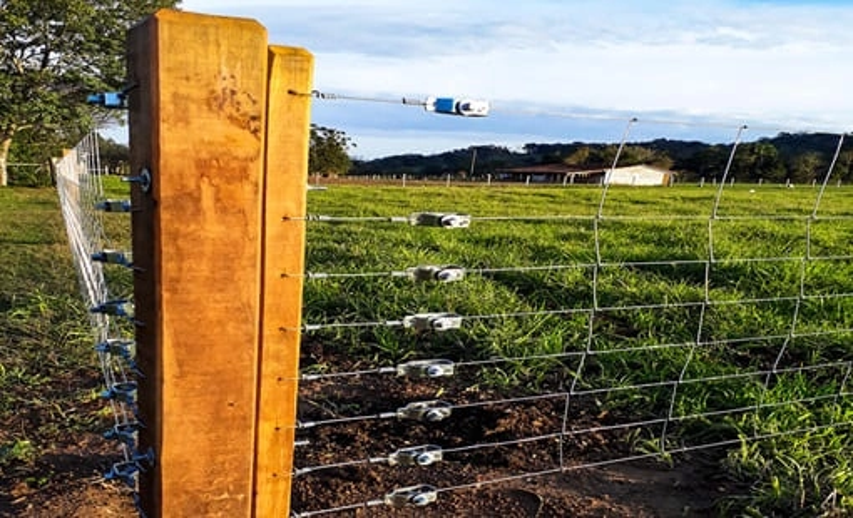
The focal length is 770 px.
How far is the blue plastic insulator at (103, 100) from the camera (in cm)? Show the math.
Opposite edges: (85, 100), (126, 100)
Physical span ≈ 8.5 cm
Span in the image = 126 - 85 = 41 px
Depth = focal length × physical span / span in the image = 770 × 8.5 / 41 = 159.6 cm
